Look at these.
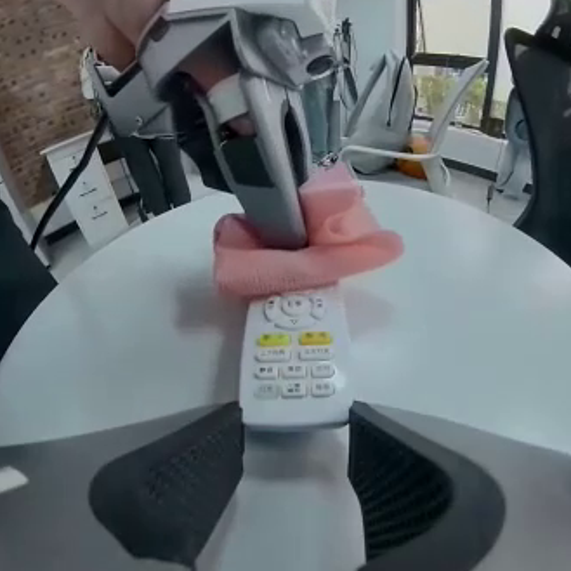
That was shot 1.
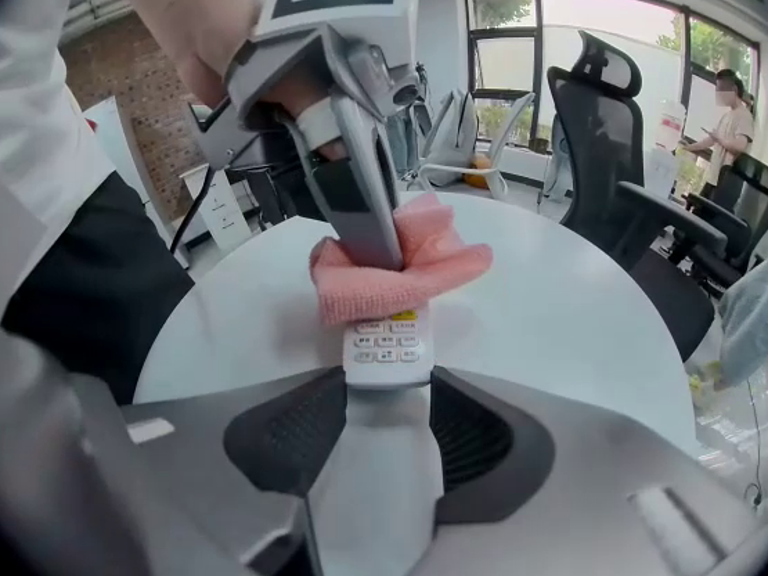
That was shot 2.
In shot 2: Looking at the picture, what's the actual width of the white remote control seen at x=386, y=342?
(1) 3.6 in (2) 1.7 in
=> 2
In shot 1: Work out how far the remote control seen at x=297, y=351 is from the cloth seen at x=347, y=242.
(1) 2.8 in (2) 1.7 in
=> 1
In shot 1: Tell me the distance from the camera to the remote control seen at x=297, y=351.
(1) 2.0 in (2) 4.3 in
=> 2
